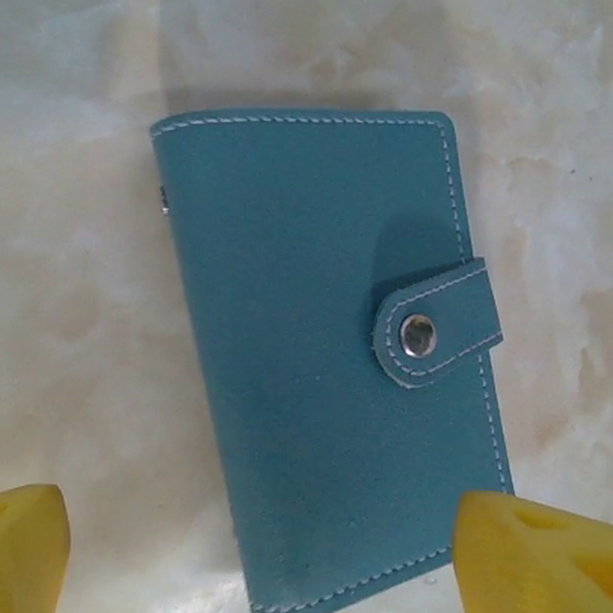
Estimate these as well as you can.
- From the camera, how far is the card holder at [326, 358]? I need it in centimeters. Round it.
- Around 13 cm
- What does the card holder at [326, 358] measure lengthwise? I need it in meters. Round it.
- Around 0.11 m
